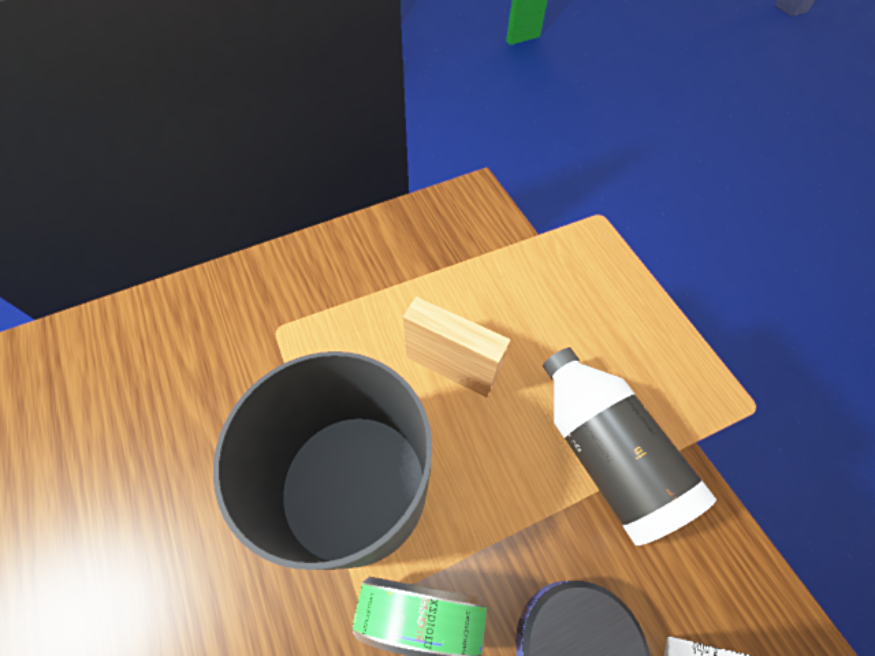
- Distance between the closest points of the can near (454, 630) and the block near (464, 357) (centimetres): 15.8 centimetres
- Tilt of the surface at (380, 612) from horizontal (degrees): 34 degrees
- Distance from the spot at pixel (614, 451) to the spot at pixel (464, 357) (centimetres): 13.4 centimetres
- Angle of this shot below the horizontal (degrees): 61 degrees
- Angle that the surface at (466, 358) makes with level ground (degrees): 90 degrees
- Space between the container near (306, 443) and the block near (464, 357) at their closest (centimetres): 6.1 centimetres
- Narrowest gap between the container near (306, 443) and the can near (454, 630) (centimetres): 0.8 centimetres
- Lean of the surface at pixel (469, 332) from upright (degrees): 90 degrees
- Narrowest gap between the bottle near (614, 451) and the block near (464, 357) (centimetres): 3.6 centimetres
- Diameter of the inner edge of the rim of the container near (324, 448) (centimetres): 12.1 centimetres
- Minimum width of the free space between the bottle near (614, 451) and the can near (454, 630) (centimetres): 11.9 centimetres
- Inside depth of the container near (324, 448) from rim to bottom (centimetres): 12.5 centimetres
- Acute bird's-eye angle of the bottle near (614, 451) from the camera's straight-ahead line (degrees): 30 degrees
